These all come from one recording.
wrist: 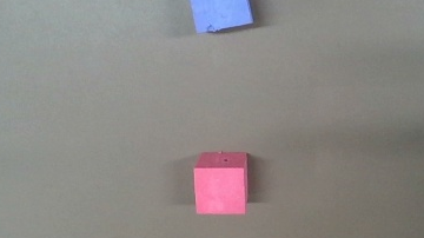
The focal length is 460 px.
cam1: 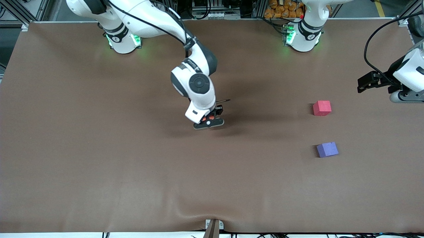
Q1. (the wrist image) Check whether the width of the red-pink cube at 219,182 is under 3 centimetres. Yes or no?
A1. No.

